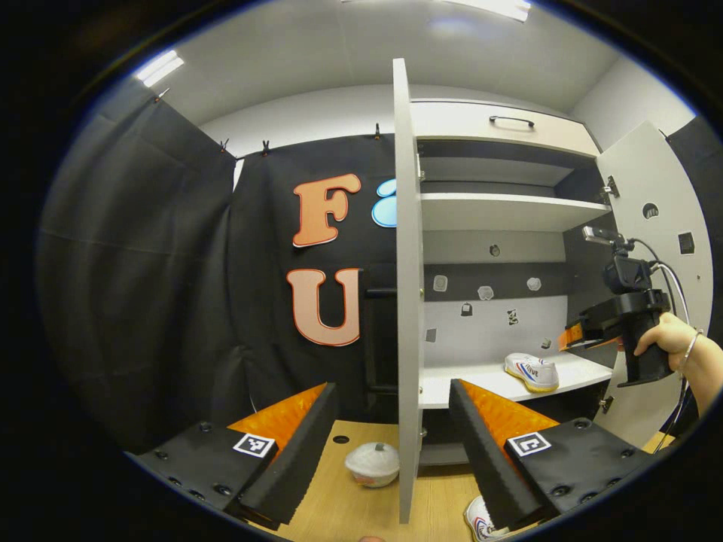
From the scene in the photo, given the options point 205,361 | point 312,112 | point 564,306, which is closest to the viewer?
point 564,306

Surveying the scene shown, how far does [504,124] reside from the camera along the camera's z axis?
382 millimetres

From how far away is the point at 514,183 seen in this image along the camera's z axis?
60.8 centimetres

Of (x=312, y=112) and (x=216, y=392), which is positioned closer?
(x=216, y=392)

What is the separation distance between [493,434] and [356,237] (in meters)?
0.822

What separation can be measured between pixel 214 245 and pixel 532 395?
3.804 ft

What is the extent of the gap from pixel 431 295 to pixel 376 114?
56.08 inches

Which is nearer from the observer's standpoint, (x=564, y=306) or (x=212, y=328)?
(x=564, y=306)

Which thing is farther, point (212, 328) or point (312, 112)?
point (312, 112)

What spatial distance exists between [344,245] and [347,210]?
0.151m

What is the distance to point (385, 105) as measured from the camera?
128.6 centimetres

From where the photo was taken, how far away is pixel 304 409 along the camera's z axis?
0.103 metres

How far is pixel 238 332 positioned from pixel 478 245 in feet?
3.094

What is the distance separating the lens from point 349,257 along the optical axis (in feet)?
2.801

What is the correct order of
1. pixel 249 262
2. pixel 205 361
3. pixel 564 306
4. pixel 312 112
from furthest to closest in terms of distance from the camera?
1. pixel 312 112
2. pixel 249 262
3. pixel 205 361
4. pixel 564 306

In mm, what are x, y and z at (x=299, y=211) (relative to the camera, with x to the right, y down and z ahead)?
(-252, -267, 911)

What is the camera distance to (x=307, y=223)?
2.947ft

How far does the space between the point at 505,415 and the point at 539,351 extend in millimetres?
711

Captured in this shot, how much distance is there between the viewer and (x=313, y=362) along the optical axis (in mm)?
857

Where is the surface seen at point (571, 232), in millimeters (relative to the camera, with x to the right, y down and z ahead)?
(596, -132, 487)

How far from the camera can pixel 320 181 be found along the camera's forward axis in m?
0.913

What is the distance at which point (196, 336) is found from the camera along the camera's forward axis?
0.702 m

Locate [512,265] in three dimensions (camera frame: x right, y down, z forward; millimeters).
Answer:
(439, -20, 606)
